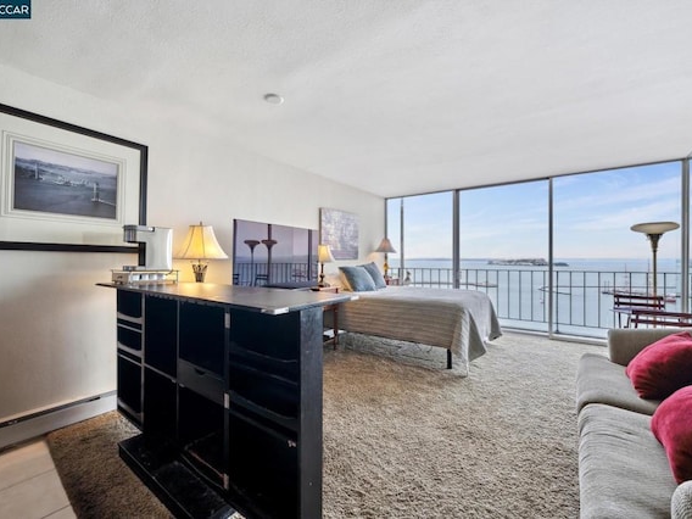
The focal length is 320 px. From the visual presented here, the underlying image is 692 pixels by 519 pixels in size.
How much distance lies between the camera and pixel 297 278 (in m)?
4.01

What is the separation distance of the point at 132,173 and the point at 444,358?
3.46 metres

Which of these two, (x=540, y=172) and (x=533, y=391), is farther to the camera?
(x=540, y=172)

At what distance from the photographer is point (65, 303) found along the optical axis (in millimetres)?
2200

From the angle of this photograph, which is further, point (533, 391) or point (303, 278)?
point (303, 278)

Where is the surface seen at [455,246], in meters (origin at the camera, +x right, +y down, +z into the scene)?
(1.81, -0.21, 5.33)

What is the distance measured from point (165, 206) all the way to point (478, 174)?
3.86 metres

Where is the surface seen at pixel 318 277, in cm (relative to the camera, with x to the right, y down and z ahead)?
(-37, 24, 440)

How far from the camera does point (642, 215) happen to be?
13.9 ft

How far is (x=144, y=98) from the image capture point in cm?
234

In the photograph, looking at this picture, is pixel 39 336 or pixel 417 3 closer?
pixel 417 3

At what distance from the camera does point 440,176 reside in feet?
15.0

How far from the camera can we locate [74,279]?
7.37 feet

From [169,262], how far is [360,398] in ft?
5.81

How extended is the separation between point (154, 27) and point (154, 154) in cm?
123

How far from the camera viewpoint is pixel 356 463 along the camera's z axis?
1.73 m

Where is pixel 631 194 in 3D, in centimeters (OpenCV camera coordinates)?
(388, -88, 437)

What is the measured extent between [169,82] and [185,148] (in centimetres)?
81

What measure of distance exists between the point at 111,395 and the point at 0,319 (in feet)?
2.82

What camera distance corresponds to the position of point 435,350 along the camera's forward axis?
12.9 ft

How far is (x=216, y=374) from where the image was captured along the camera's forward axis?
148 cm

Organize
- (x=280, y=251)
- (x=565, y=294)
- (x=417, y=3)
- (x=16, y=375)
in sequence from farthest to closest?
(x=565, y=294) → (x=280, y=251) → (x=16, y=375) → (x=417, y=3)

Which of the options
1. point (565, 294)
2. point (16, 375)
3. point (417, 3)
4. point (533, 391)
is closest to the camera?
point (417, 3)
